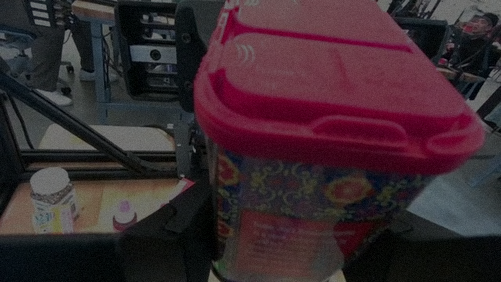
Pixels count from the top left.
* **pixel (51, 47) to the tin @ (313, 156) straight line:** 2036 mm
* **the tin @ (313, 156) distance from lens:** 42 mm
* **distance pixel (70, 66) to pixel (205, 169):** 2240 mm
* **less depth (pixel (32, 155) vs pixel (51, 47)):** Pixel (32, 155)
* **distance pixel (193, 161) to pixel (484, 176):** 3254 mm
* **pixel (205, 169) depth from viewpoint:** 598 mm
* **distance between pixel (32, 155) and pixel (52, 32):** 1422 mm
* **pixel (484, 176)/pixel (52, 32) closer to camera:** Pixel (52, 32)
